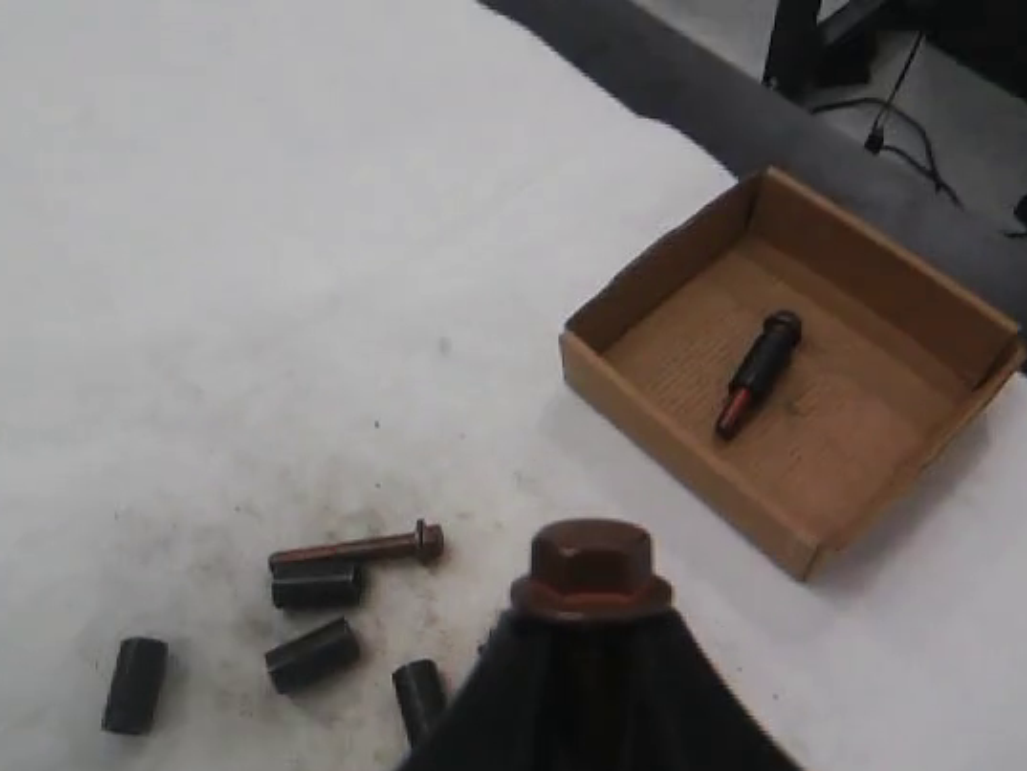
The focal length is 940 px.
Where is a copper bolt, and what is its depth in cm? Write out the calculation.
Pixel: (425, 544)
Edge pixels: (302, 548), (443, 539)
Span in the image = sqrt((443 - 302)**2 + (548 - 539)**2) = 141 px
Physical span ~ 6.2 cm
Depth = focal length * physical span / span in the image = 940 * 6.2 / 141 = 41.3 cm
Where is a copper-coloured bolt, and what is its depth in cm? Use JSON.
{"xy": [591, 565], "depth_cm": 11.1}
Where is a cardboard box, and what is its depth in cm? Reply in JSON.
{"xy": [901, 358], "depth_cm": 47.6}
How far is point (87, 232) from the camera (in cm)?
51.0
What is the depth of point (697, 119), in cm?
56.8
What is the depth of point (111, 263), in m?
0.499
